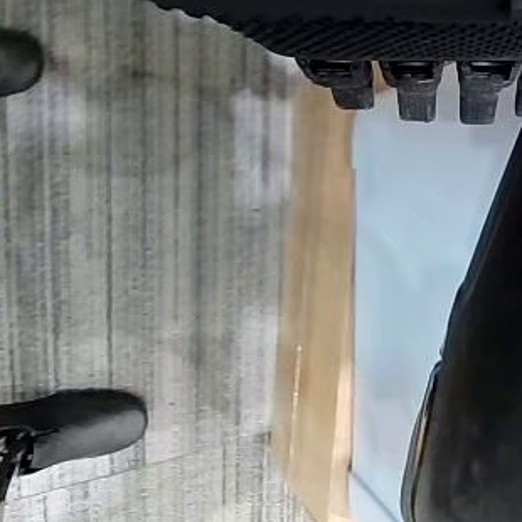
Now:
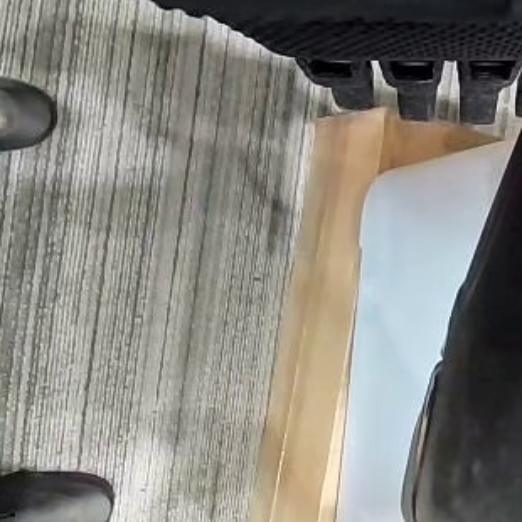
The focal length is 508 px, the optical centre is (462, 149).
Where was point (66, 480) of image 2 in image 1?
[101, 398]
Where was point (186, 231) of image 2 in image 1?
[183, 168]
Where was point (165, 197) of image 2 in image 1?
[160, 137]
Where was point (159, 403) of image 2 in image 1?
[178, 327]
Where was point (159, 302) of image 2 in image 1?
[166, 235]
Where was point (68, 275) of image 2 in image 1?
[76, 213]
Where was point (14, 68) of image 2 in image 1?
out of view
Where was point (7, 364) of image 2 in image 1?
[31, 298]
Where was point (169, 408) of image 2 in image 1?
[188, 331]
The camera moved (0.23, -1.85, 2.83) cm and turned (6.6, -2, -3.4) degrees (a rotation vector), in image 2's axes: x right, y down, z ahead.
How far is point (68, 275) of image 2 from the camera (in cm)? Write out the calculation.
Same point in image 1: (76, 213)
Lens distortion: small
Without the rotation = (76, 213) rotated by (-6.6, 2, 3.4) degrees = (92, 249)
Disparity in y = 249 − 275 = -26 px
Pixels from centre = 249 − 149 = 100 px
Depth = (focal length × move down − pixels from centre × move ahead) ÷ disparity = (508 × (-1.85) − 100 × 2.83) ÷ (-26) = (-939.8 − 283) ÷ (-26) = -1222.8 ÷ (-26) = 47.0 cm
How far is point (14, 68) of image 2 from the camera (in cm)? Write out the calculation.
Same point in image 1: out of view, so can't triangulate
Depth by eye ≈ 44.3 cm
